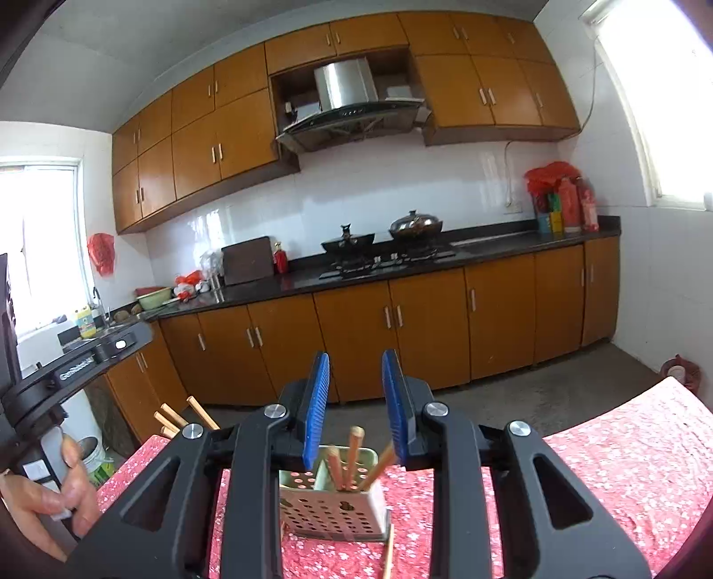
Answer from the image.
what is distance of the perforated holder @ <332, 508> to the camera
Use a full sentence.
The perforated holder @ <332, 508> lies at roughly 21.8cm from the camera.

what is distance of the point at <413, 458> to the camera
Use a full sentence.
The point at <413, 458> lies at roughly 6.3cm from the camera.

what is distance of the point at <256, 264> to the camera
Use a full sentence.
The point at <256, 264> lies at roughly 188.4cm from the camera.

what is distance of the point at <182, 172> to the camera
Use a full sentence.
The point at <182, 172> lies at roughly 147.5cm from the camera.

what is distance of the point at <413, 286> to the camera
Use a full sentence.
The point at <413, 286> lies at roughly 130.5cm from the camera.

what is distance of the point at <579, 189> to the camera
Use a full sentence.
The point at <579, 189> lies at roughly 123.3cm from the camera.

